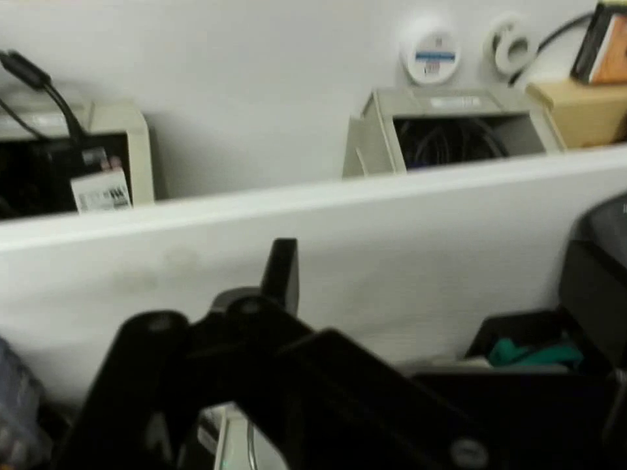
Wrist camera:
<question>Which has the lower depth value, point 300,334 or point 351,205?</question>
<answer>point 300,334</answer>
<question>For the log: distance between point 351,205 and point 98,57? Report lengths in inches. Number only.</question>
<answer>14.6</answer>
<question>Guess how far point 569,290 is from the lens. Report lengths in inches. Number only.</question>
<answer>5.8</answer>
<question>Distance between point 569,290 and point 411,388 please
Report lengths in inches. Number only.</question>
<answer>3.7</answer>
